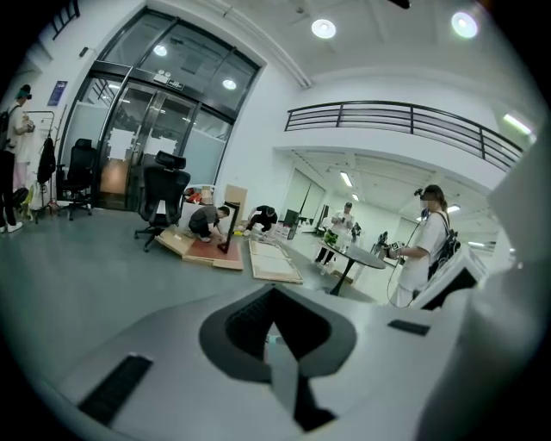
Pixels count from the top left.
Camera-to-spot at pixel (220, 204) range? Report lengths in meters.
2.73 metres

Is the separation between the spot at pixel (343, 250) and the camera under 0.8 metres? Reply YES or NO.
NO

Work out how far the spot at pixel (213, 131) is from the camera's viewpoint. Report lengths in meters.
2.31 metres

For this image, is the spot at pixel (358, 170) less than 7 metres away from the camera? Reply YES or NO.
YES

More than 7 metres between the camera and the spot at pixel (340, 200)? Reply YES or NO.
NO

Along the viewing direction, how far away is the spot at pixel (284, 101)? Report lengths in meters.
2.73 metres

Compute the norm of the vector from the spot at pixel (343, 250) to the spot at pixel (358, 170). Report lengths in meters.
3.00 metres

